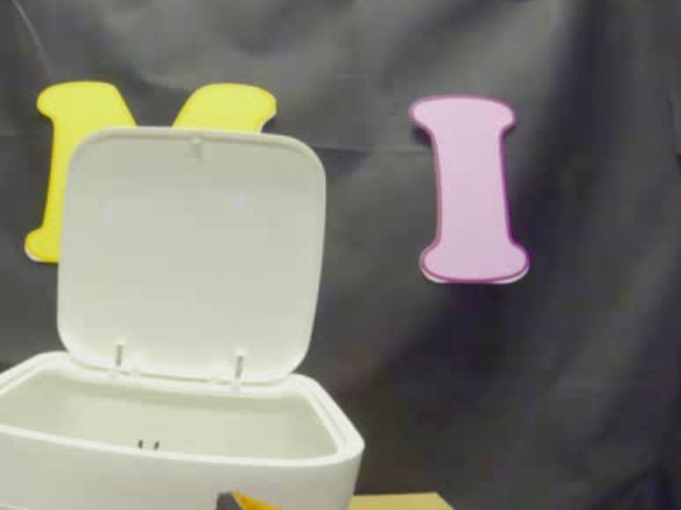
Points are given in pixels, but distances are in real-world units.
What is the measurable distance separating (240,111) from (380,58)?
24.6 cm

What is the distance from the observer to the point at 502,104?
32.75 inches

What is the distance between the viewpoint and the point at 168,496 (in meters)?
0.22

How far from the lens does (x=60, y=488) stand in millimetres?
207

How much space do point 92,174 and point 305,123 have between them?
0.47m

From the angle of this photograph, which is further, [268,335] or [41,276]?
[41,276]

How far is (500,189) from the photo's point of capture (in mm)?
816

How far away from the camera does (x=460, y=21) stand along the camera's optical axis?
0.85 meters

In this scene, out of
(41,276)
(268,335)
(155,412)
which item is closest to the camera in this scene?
(155,412)

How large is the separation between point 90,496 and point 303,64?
2.486 ft

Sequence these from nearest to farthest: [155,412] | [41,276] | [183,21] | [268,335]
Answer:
[155,412] → [268,335] → [41,276] → [183,21]

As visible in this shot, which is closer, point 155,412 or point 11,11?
point 155,412

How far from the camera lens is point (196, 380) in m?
0.41

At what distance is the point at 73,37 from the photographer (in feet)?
2.48

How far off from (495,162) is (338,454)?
663 millimetres

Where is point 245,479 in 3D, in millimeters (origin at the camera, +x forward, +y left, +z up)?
(225, 34, -109)

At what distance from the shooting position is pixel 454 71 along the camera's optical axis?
0.84 meters

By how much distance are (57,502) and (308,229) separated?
0.27 m

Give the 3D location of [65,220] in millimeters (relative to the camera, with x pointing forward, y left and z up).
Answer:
(377, 199, 30)

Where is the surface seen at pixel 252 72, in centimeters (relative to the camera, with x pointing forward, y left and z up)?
(80.4, 11.4, 30.7)

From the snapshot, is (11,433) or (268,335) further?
(268,335)

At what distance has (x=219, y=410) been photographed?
388 mm

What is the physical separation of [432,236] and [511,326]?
0.650 ft
